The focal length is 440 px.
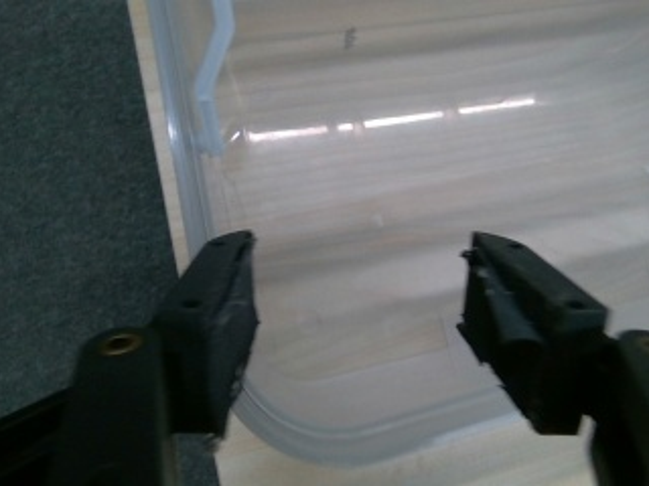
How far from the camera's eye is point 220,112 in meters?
0.224

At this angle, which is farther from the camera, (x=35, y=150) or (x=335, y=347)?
(x=35, y=150)

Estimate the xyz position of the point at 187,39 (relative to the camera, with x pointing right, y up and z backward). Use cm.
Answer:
(-7.0, 10.5, -22.5)

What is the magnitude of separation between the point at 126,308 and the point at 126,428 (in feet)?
2.591

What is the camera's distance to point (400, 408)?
20.9 cm

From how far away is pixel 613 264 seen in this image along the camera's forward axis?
237mm

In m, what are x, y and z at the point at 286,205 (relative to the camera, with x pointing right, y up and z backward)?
(-0.019, 0.019, -0.219)

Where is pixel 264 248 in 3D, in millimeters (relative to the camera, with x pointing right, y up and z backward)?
(-29, -2, -214)

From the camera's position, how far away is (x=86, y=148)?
815mm

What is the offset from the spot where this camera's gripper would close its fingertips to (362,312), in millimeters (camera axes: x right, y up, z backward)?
(9, -26, -101)

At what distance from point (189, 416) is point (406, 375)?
15.4 cm

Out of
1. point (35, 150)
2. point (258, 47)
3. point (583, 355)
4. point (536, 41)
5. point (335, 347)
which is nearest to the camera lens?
point (583, 355)

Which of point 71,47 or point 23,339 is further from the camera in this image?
point 71,47

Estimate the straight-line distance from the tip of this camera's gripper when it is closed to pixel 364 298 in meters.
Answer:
0.105

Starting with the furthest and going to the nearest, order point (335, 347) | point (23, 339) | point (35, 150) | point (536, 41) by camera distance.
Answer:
point (35, 150) → point (23, 339) → point (536, 41) → point (335, 347)

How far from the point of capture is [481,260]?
0.322ft

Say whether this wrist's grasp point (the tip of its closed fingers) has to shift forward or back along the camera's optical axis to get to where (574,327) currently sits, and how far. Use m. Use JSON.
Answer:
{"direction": "back", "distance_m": 0.042}

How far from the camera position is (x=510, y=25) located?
0.843 feet

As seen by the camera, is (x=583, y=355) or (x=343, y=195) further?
(x=343, y=195)

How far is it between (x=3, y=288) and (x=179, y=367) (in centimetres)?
86.0

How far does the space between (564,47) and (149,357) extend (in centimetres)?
28.9

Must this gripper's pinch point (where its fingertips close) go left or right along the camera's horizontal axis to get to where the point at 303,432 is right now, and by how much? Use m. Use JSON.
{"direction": "left", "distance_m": 0.019}

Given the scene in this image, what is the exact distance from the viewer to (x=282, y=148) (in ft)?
0.735

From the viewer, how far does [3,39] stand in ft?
2.736

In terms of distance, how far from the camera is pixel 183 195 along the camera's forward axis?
212 millimetres

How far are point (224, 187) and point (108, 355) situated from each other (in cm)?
15.6

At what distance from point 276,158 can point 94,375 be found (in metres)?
0.170
